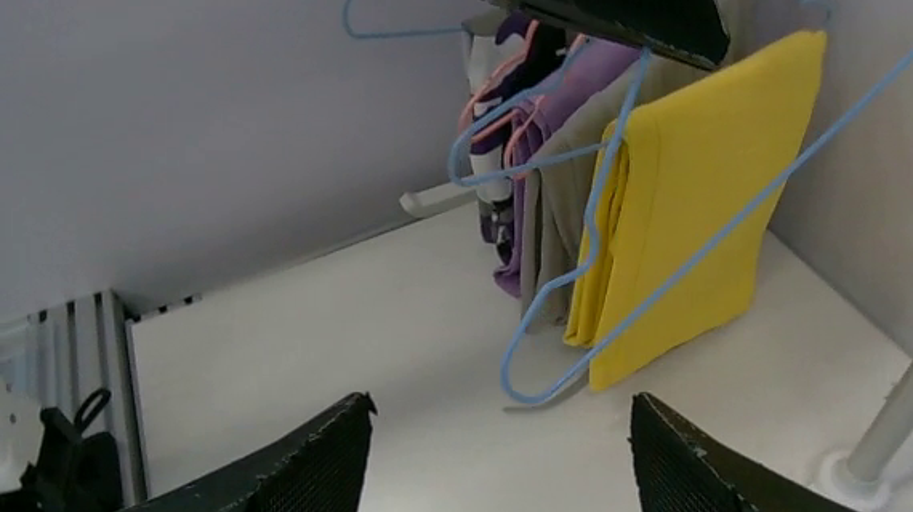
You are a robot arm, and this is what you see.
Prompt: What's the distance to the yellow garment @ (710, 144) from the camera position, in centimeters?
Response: 45.2

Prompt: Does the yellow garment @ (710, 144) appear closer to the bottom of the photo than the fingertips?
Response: no

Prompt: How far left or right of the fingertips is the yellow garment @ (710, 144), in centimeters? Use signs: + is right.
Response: 14.8

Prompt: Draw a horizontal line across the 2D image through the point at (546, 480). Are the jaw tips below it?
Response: no

